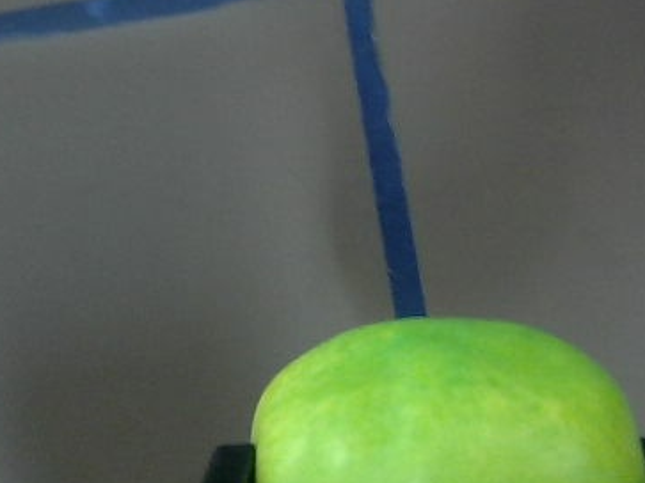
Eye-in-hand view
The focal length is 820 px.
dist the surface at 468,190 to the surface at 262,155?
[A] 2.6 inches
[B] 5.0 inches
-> A
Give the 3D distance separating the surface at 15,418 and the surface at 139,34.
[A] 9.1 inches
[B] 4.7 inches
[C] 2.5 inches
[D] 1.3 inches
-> B
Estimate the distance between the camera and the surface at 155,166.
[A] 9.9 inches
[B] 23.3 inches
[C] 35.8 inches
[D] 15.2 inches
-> A
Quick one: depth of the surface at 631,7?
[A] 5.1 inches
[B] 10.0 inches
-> B
